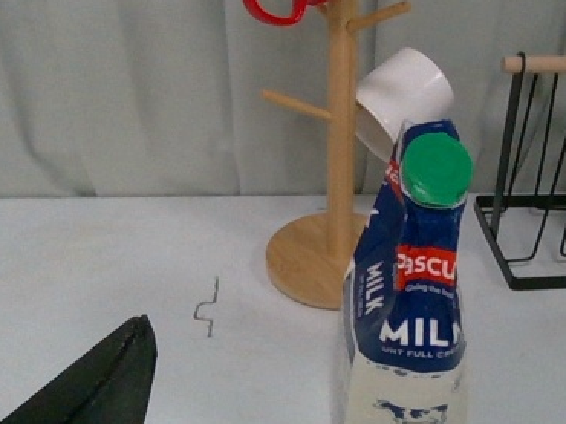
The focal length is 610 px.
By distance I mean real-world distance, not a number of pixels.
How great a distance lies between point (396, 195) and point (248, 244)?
257mm

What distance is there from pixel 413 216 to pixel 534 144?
0.359m

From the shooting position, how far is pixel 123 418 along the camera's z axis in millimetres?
91

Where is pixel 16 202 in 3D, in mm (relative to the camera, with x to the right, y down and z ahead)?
(-269, -10, 642)

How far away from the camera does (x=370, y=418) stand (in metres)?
0.313

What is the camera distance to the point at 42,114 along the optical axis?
576mm

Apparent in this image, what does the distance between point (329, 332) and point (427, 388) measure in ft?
0.582

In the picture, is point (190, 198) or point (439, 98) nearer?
point (439, 98)

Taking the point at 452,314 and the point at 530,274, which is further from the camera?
the point at 530,274

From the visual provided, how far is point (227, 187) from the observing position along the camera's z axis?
62.6 centimetres

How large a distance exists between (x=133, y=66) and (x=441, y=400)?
38.0cm

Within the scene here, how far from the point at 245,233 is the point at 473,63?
258 mm

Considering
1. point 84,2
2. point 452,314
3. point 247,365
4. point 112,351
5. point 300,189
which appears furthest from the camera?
point 300,189

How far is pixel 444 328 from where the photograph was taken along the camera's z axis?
10.59 inches

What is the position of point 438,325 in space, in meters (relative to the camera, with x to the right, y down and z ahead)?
(0.069, 0.050, 0.269)

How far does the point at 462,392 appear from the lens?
0.989 ft

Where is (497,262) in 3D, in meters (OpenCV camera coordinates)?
(0.190, 0.045, 0.525)

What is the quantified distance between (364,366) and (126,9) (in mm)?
357

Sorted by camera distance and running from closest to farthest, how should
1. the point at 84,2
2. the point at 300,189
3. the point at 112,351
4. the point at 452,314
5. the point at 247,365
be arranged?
the point at 112,351, the point at 452,314, the point at 247,365, the point at 84,2, the point at 300,189

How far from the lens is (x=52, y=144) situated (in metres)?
0.597

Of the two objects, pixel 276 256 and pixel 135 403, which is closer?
pixel 135 403

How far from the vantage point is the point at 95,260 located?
0.553 m

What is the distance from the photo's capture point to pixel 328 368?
433mm
